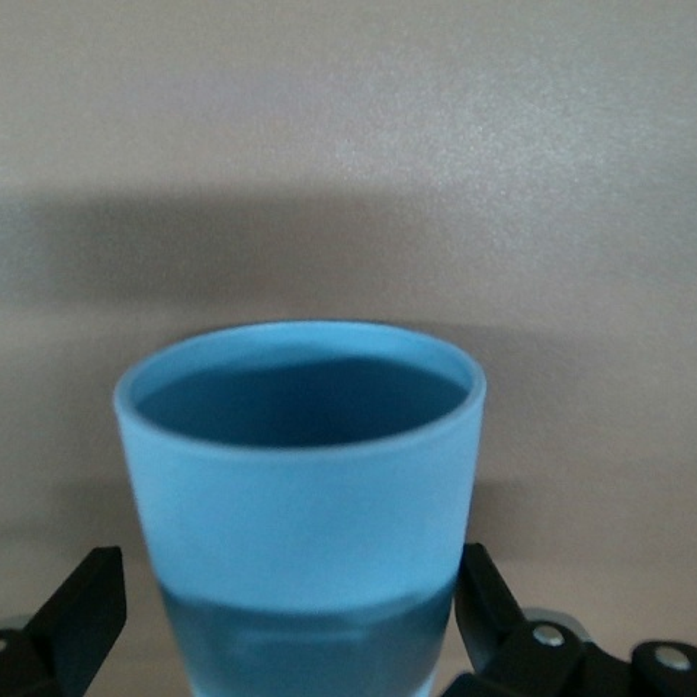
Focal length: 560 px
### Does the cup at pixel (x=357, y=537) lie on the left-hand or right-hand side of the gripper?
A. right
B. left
A

